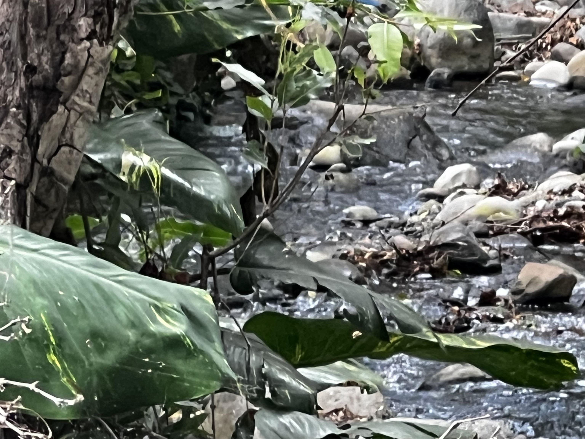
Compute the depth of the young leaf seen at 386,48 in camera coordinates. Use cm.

Approximately 185 cm

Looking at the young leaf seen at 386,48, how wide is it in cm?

Approximately 5 cm

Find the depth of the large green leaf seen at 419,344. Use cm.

Approximately 191 cm

